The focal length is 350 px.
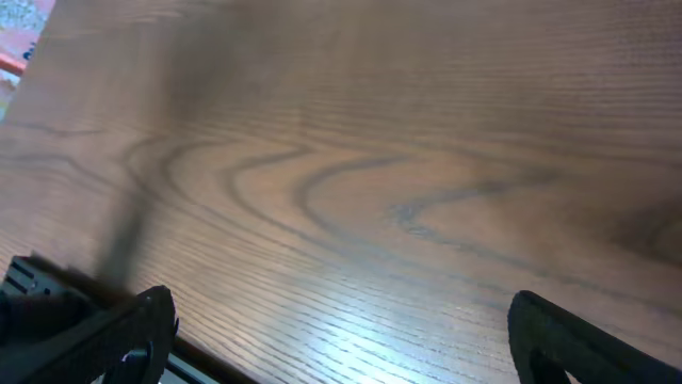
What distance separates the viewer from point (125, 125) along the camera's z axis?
1.561 feet

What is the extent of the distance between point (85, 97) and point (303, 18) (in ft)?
1.366

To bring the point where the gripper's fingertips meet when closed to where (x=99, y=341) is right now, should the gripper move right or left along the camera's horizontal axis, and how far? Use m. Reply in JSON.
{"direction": "left", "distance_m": 0.047}

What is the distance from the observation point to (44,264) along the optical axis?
47.8cm

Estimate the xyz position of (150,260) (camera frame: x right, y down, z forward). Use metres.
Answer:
(-0.205, 0.077, 0.376)

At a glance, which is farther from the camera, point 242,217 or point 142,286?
point 142,286

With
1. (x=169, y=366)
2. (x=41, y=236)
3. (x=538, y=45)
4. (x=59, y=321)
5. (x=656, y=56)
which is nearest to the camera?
(x=656, y=56)

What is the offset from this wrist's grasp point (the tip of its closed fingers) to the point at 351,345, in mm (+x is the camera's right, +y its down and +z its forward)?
(10, 77, 156)

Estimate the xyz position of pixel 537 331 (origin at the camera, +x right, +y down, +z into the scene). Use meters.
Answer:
(0.048, 0.034, 0.082)

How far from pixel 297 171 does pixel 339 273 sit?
0.333 ft

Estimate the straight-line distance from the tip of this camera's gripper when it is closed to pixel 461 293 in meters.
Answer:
0.158

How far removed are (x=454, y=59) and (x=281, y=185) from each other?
0.181 meters

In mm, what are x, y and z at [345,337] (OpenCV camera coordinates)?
(6, 108, 254)

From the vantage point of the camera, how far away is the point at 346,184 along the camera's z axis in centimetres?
28.8

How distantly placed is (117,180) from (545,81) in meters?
0.483

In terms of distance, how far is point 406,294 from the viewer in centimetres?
24.2

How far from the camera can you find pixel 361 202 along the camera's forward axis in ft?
0.910

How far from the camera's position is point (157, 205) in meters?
0.396

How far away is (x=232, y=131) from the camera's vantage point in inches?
14.57

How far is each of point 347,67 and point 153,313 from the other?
0.280m

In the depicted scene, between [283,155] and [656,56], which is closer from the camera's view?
[656,56]

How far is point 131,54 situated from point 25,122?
1.026 feet

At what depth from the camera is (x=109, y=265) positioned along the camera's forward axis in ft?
1.341

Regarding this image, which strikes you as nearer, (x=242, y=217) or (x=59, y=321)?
(x=242, y=217)

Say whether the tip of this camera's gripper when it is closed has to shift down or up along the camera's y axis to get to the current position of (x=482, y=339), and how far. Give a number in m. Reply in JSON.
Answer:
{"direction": "down", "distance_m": 0.058}

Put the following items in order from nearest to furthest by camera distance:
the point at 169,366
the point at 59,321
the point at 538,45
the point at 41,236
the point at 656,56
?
the point at 656,56 < the point at 538,45 < the point at 169,366 < the point at 59,321 < the point at 41,236

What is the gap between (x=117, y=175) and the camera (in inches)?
17.77
